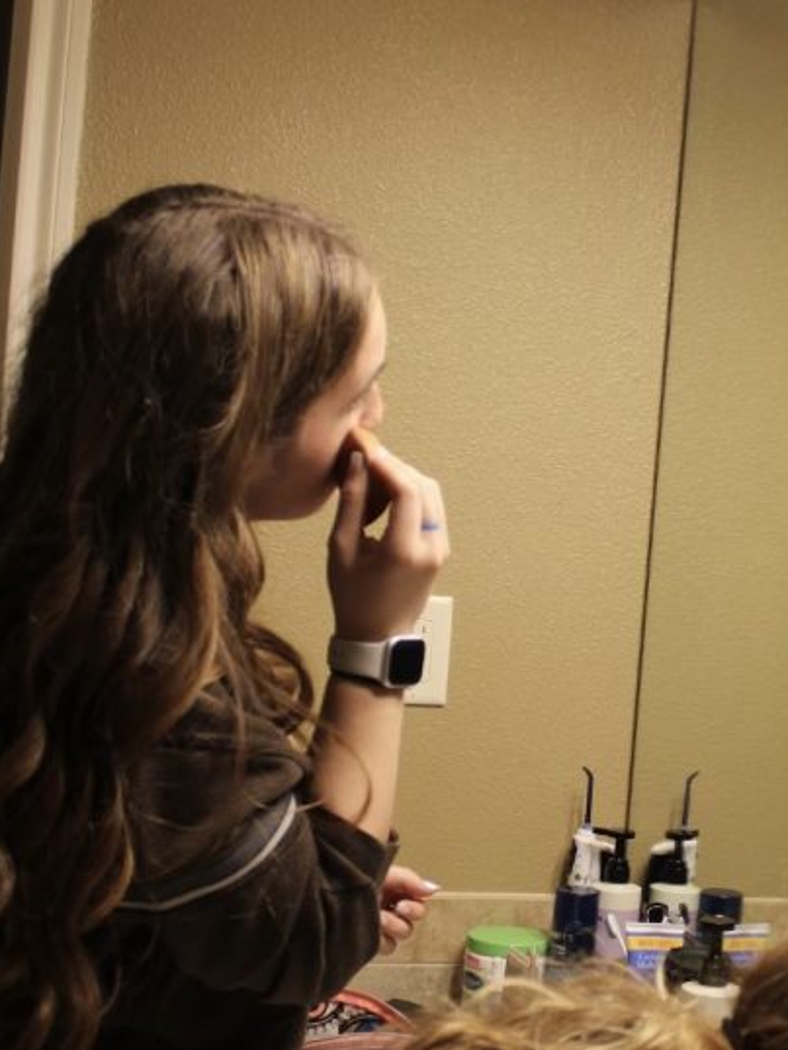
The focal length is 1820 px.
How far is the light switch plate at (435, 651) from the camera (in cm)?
198.0
